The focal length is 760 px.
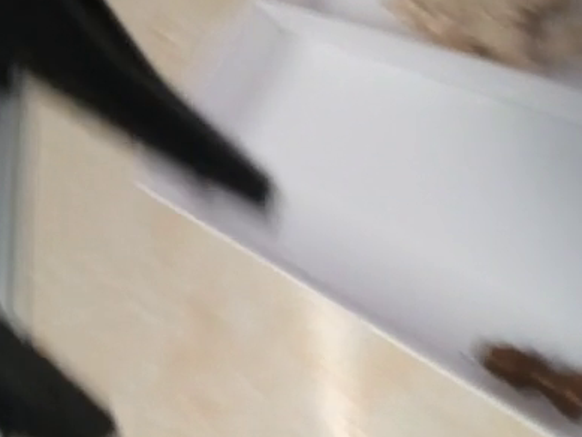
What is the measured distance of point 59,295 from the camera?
402 mm

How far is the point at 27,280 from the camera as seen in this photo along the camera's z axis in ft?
1.39

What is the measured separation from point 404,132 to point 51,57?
0.746 feet

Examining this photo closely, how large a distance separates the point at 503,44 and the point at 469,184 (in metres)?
0.06

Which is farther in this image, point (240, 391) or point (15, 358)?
point (240, 391)

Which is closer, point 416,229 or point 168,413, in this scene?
point 416,229

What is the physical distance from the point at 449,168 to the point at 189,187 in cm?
13.1

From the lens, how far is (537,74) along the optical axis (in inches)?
10.95

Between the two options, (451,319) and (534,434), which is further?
(451,319)

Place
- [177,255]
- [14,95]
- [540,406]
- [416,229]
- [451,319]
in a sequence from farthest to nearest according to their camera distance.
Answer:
1. [14,95]
2. [177,255]
3. [416,229]
4. [451,319]
5. [540,406]

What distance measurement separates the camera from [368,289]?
0.29 meters

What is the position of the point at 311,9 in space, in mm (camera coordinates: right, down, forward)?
(10, -102, 365)

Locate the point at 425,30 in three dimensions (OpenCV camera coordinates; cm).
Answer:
(5.6, -7.7, 30.7)

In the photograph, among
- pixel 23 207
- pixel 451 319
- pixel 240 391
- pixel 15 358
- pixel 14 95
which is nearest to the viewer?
pixel 15 358

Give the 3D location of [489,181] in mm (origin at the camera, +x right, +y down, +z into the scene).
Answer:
(74, -13, 280)

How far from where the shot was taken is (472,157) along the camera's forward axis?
0.946 feet

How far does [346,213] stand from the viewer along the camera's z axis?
1.027 feet

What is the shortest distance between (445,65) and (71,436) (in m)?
0.22

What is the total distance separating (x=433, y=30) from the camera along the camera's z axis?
299mm

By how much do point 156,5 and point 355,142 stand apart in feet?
0.64

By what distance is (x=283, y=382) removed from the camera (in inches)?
11.96

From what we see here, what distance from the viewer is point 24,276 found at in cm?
42.6

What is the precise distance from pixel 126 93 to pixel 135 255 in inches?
11.23
